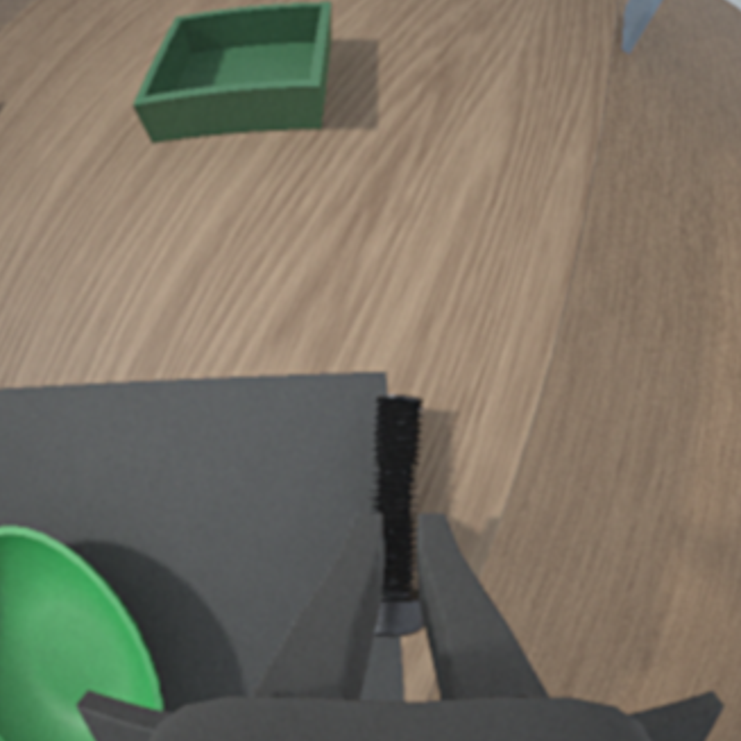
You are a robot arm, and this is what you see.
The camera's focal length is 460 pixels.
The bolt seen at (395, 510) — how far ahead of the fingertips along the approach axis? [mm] 14
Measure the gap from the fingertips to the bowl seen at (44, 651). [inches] 7.5
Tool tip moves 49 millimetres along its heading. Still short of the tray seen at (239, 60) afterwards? Yes.
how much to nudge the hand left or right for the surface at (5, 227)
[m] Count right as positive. -0.246
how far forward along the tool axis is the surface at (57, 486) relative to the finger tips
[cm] 1.9
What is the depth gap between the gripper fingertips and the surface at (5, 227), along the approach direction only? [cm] 6.5
